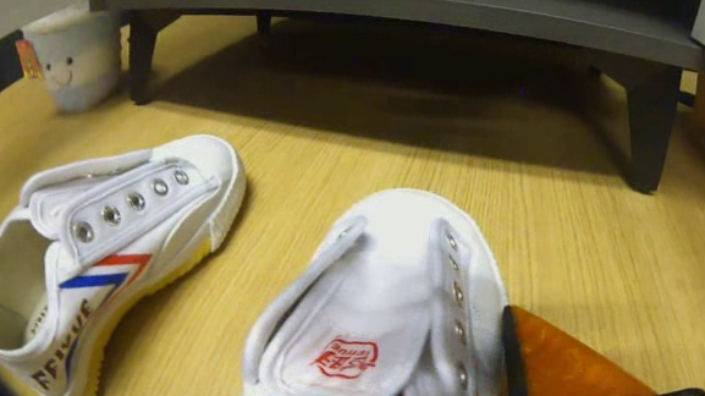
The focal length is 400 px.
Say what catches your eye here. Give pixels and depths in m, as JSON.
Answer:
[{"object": "wooden floor", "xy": [665, 270], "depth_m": 0.180}]

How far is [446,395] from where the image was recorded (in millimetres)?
98

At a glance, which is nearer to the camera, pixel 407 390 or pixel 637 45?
pixel 407 390

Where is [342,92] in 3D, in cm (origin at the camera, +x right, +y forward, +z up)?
(-1.2, 36.4, 11.3)

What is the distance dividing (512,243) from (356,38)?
0.39 meters

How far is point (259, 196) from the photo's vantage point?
25.7cm

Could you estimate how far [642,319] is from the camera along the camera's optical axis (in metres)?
0.16

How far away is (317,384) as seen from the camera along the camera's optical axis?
10.3 cm

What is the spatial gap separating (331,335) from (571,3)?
25.6 centimetres

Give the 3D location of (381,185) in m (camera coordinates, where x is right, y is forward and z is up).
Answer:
(0.020, 0.262, 0.010)

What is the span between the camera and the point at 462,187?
257 mm

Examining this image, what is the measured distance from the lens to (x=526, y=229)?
0.732 ft

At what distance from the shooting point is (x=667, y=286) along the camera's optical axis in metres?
0.17

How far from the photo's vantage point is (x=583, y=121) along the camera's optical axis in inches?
12.33

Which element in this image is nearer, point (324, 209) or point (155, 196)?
point (155, 196)

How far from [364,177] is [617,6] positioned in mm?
236

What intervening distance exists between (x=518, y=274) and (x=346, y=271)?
4.03 inches

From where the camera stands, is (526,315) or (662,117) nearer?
(526,315)
